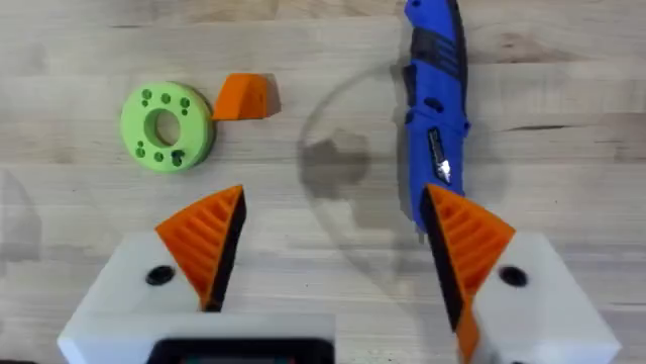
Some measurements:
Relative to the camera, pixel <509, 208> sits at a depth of 35.7 cm.
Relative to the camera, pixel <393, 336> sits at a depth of 39.5 cm.
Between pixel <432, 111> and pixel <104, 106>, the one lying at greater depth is pixel <104, 106>.
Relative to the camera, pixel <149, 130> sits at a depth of 36.8 cm.
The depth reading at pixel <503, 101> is 34.1 cm.
